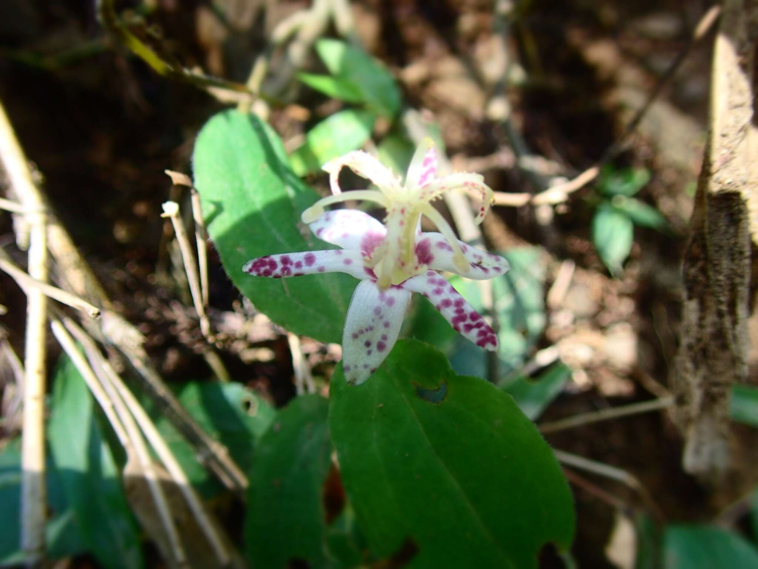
The object referred to as the flower petal located at (307, 264) is roughly 21 mm long.
The range from the camera to the flower petal located at (307, 264) is 120 mm.
From the image, the width of the toad lily flower located at (392, 256) is estimated at 44 mm.
